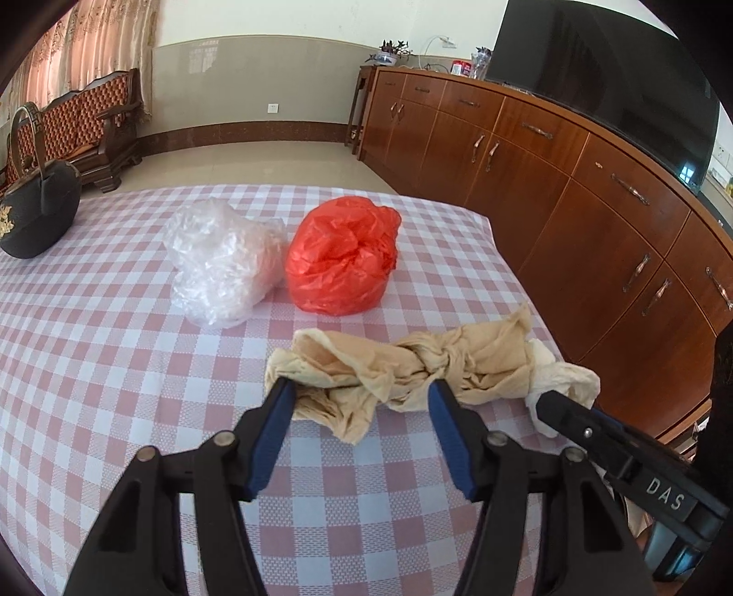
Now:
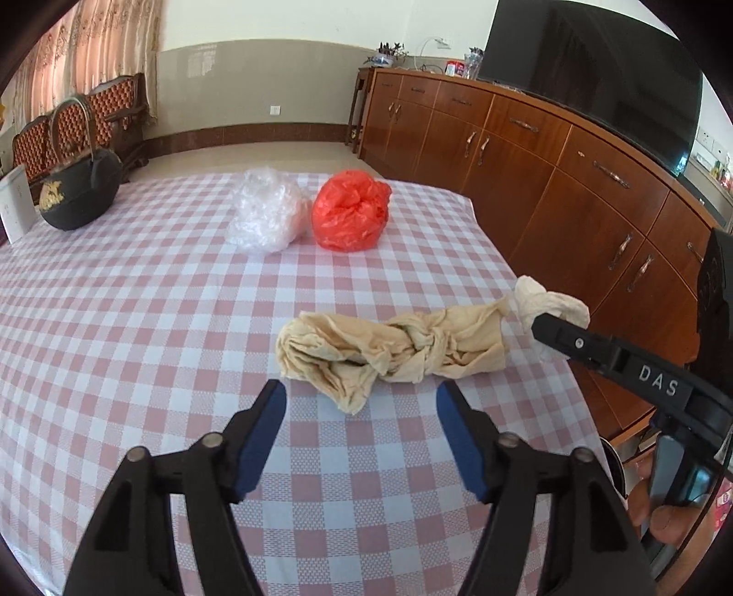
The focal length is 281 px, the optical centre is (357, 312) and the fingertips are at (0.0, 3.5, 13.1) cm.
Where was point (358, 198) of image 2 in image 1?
[355, 242]
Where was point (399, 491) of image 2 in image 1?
out of view
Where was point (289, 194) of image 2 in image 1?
[244, 246]
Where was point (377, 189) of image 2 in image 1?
[383, 225]
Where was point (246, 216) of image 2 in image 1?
[187, 277]
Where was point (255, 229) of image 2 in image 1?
[201, 297]
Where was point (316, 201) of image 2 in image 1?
[291, 249]
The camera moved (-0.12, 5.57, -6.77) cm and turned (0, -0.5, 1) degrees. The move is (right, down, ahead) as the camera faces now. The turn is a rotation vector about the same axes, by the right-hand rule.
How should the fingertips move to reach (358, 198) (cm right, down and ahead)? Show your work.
Match in image 1: (355, 242)
Lens distortion: too large to triangulate
Estimated depth ≈ 21.3 cm
Right of the camera ≈ 0.0 cm
Down from the camera ≈ -9.2 cm
From the fingertips = (right, down, depth) - fingertips = (0.0, -9.2, 21.3) - (0.0, 3.5, 13.1) = (0.0, -12.7, 8.2) cm
Between the fingers? no
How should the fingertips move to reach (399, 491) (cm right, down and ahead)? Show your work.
Match in image 1: out of view, so can't triangulate
Estimated depth ≈ 11.9 cm
Right of the camera ≈ 2.1 cm
Down from the camera ≈ 8.9 cm
From the fingertips = (right, down, depth) - fingertips = (2.1, 8.9, 11.9) - (0.0, 3.5, 13.1) = (2.1, 5.4, -1.2) cm
Between the fingers? no
